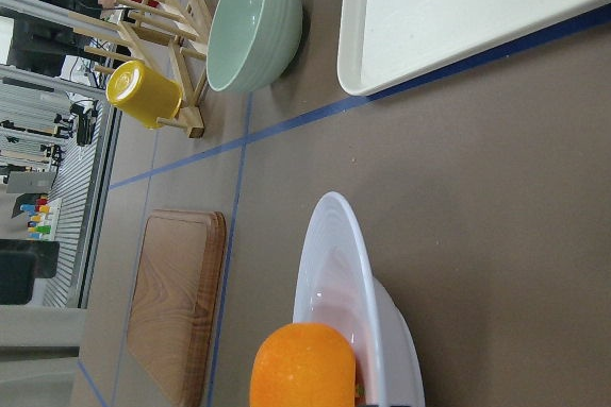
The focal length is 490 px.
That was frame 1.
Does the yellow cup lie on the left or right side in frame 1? Left.
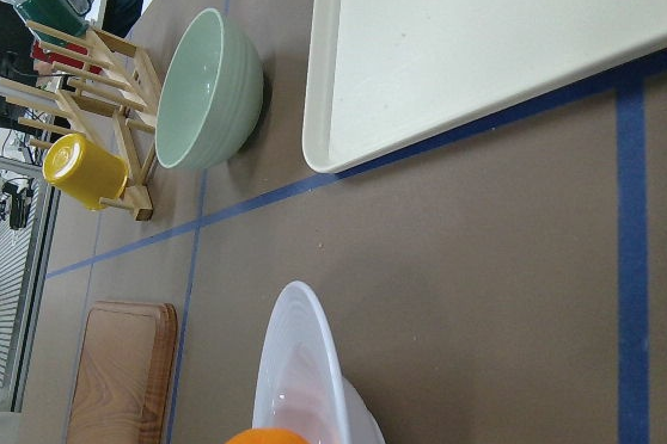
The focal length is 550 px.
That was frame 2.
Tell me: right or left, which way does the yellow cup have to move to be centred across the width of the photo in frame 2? Right.
